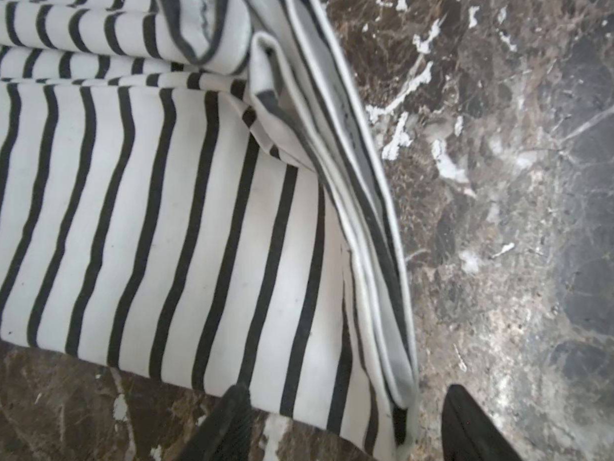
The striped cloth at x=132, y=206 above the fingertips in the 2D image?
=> Yes.
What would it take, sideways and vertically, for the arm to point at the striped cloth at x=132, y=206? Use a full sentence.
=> Lining the jaws up with the striped cloth at x=132, y=206 requires a translation of 9.0 cm left and 2.5 cm up.
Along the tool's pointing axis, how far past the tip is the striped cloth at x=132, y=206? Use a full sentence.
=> The striped cloth at x=132, y=206 lies ahead of the gripper tips, along the gripper axis, by 7.0 cm.
